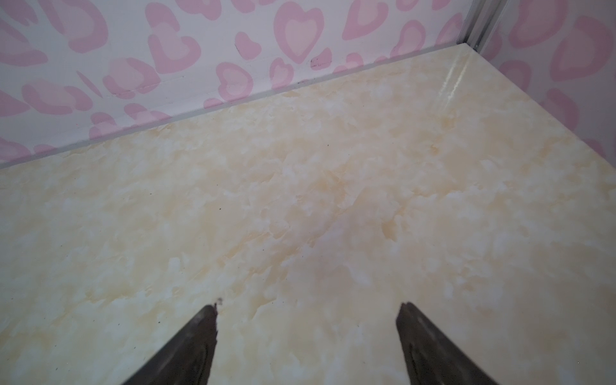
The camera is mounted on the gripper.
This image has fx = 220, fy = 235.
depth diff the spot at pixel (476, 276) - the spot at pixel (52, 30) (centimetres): -6.7
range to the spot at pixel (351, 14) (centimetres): 31.3
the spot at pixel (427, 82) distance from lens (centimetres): 31.3
